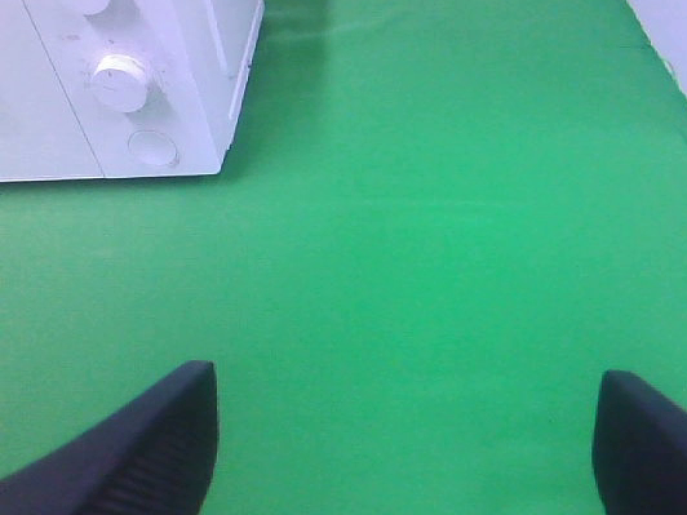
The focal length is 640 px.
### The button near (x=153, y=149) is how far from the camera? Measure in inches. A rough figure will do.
Maybe 20 in.

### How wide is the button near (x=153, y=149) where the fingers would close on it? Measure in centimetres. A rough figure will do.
About 3 cm, judging by the image.

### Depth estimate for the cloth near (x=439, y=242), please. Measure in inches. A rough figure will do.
The cloth near (x=439, y=242) sits about 19 in away.

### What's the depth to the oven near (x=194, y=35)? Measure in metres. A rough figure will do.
Depth: 0.47 m.

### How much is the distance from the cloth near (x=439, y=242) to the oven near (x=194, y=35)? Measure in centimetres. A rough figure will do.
It's about 23 cm.

